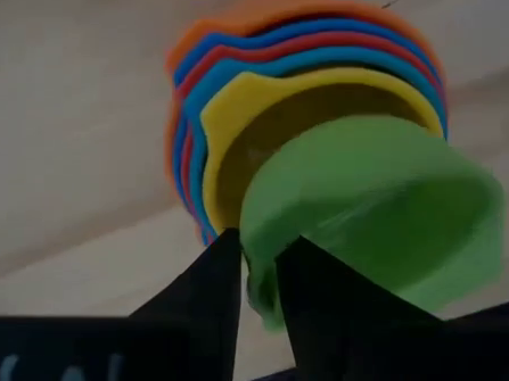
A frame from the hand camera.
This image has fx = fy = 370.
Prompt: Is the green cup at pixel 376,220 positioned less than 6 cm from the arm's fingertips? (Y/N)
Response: Y

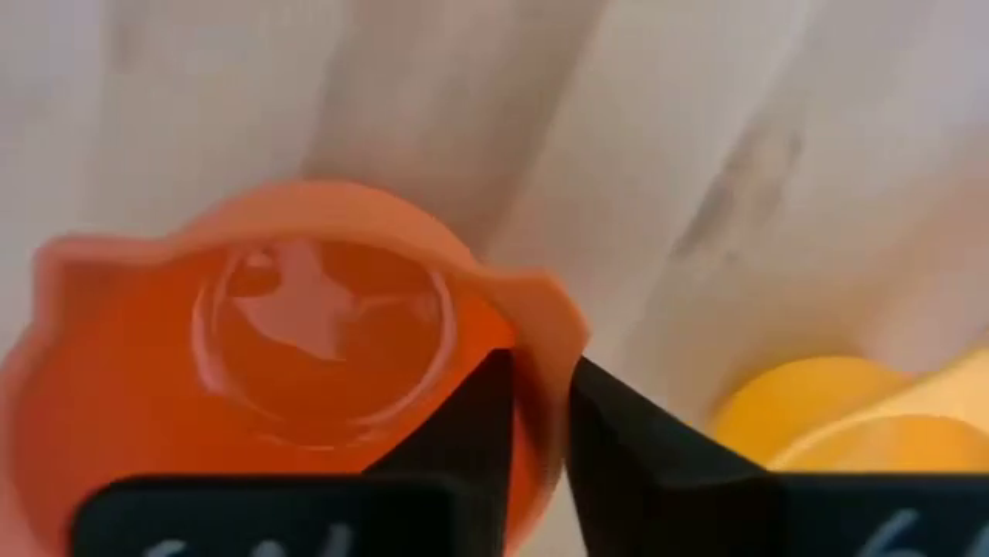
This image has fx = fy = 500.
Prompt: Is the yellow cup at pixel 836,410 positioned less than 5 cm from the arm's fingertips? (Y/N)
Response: N

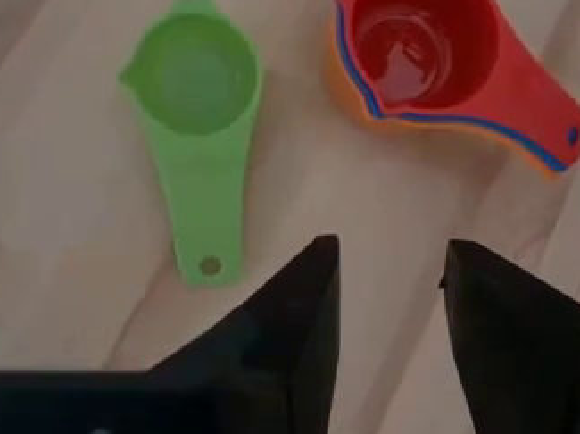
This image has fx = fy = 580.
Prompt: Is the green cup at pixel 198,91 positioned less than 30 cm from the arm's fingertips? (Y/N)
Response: Y

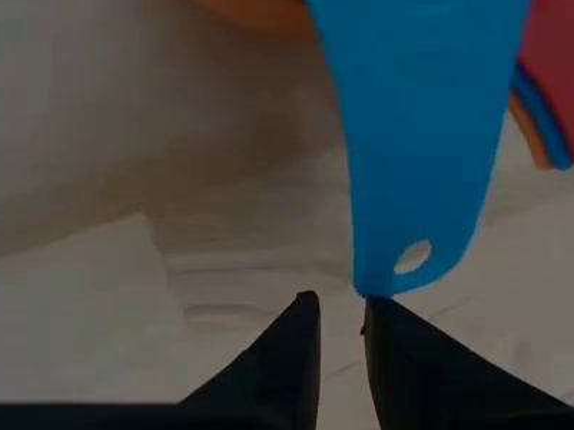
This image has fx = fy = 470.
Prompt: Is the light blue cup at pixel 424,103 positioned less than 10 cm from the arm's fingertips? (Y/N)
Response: Y

